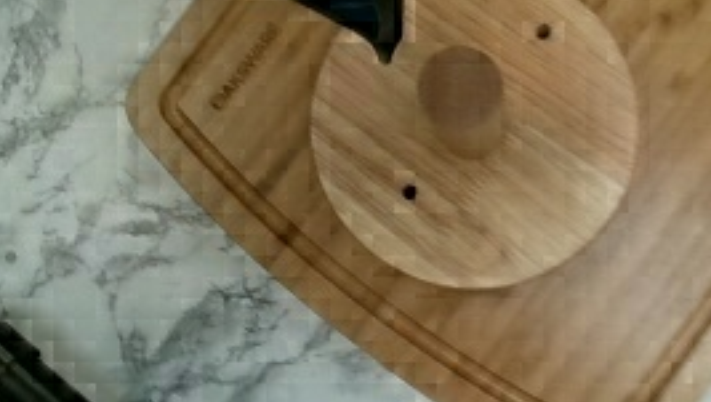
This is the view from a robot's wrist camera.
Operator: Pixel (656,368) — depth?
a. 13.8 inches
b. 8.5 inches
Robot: a.
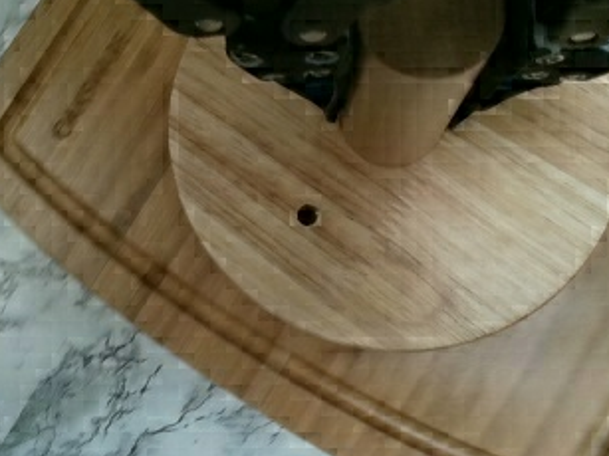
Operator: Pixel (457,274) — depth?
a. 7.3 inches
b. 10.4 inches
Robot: a.
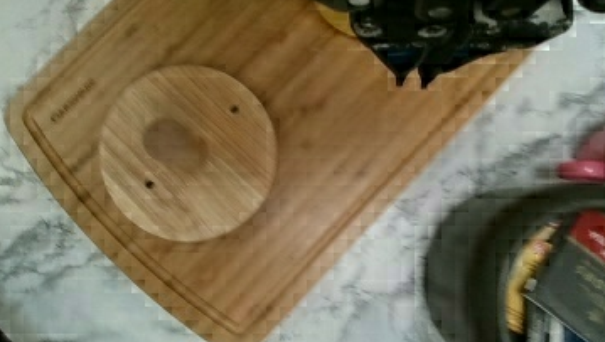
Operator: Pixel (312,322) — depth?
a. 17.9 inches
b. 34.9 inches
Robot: a.
